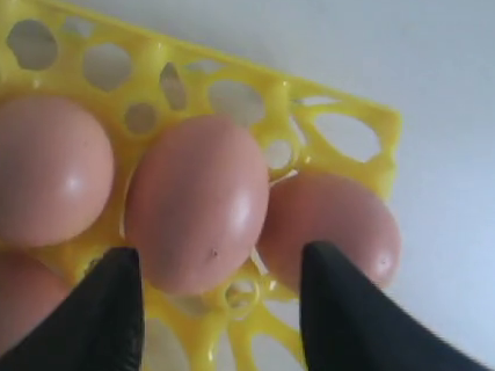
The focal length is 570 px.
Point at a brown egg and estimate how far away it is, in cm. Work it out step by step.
Pixel: (197, 197)
Edges: (167, 292), (226, 117)
Size in the image = √((226 - 167)² + (292 - 117)²) = 185 px
True size ≈ 5.3 cm
Depth = focal length · true size / size in the image = 570 · 5.3 / 185 = 16.3 cm
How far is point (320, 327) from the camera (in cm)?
10.2
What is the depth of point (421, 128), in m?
0.258
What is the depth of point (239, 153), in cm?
16.0
